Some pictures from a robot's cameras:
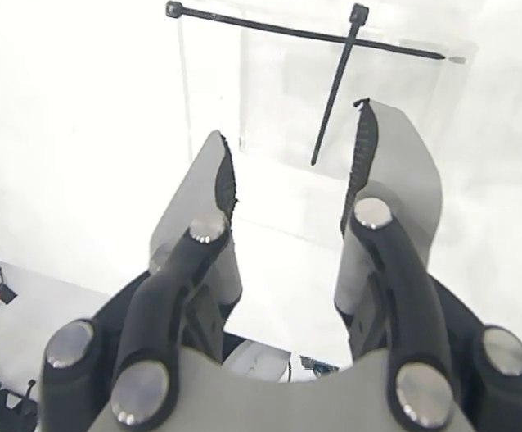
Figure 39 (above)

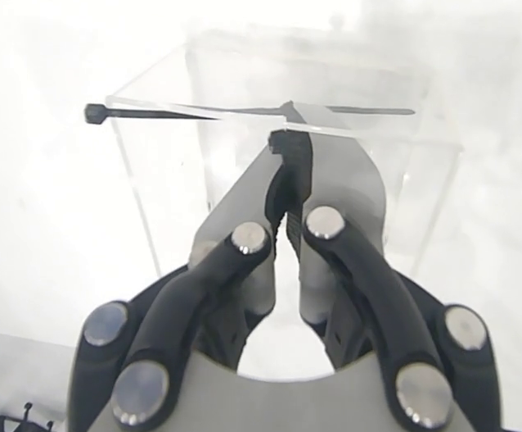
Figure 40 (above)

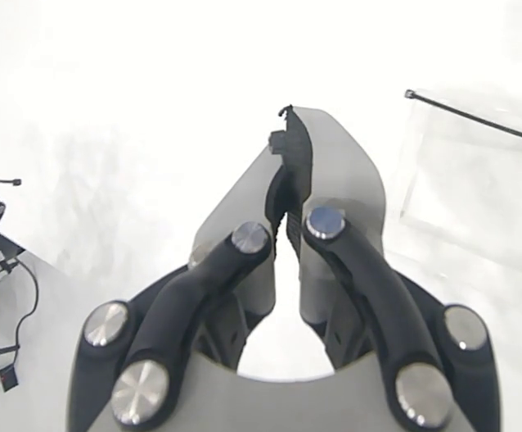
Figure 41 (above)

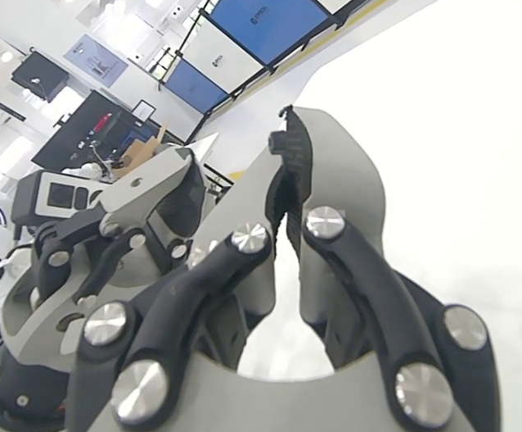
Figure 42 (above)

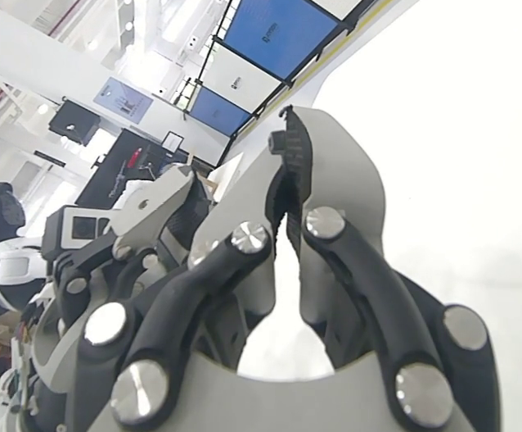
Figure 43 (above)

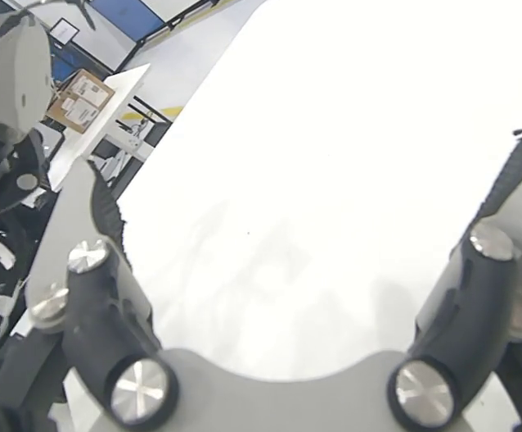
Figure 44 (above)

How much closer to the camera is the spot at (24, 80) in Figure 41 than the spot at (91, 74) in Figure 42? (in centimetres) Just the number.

442.6

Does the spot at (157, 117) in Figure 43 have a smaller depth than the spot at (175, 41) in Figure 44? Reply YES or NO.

NO

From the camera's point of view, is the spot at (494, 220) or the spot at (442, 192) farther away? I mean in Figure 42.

spot at (442, 192)

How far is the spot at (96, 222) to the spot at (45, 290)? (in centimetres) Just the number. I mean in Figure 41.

208.3

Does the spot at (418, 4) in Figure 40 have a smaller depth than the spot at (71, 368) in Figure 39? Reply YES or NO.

NO

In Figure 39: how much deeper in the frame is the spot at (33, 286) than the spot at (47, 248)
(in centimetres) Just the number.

221.4

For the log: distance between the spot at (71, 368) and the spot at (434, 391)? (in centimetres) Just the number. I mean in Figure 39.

6.2

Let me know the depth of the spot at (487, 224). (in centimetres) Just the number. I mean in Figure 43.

21.4

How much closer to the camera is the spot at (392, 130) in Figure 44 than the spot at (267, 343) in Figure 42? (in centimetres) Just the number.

10.9

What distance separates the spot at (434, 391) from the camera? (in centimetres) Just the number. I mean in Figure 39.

6.5

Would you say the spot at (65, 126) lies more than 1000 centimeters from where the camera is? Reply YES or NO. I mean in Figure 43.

NO

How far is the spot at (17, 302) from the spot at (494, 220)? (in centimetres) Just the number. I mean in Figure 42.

26.8

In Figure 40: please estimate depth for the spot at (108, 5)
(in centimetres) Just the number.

12.3

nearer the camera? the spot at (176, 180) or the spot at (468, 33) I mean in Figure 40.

spot at (468, 33)

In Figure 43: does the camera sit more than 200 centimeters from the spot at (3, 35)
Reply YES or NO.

YES

